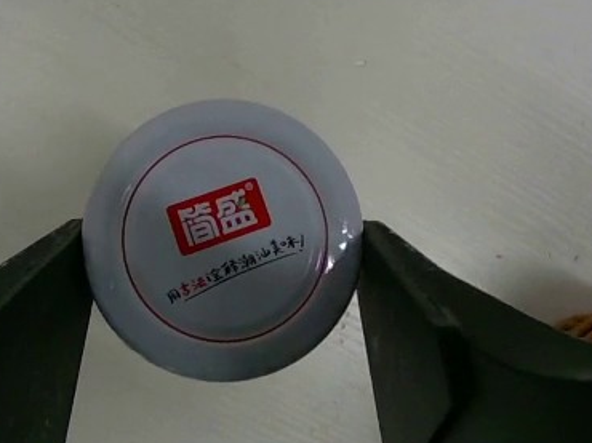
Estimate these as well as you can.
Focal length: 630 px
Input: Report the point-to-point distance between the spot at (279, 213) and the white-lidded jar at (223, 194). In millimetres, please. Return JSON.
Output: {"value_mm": 13}
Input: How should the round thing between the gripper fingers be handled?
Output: Grip it evenly on both sides of its smooth rim so it doesn't slip.
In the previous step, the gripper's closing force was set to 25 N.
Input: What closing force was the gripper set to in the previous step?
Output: It was set to 25 N.
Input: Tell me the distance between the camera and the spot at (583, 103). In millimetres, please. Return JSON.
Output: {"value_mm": 259}
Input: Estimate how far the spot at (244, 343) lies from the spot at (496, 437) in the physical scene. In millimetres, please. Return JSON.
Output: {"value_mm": 74}
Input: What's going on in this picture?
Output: Seen from above, a round pale lid with a red logo and Chinese writing sits between two dark gripper fingers over a light surface.
